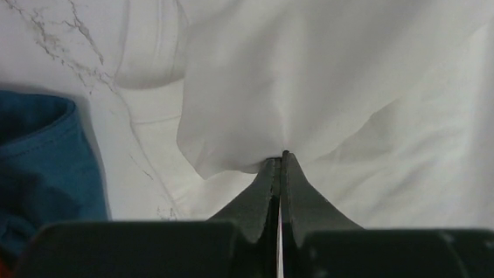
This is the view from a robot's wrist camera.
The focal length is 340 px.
Left or right of the gripper: the cloth located at [51, 184]?
Answer: left
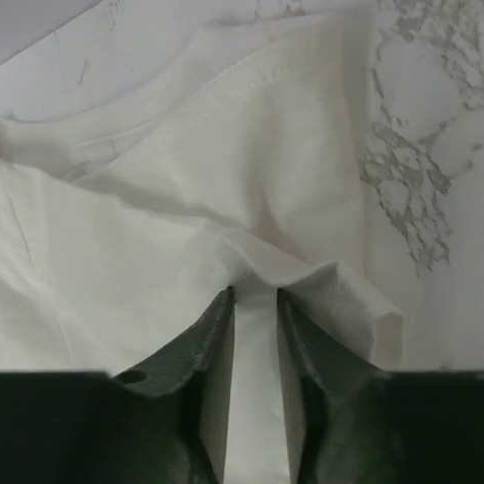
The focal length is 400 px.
Left or right of the gripper: the cloth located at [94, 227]?
Answer: left
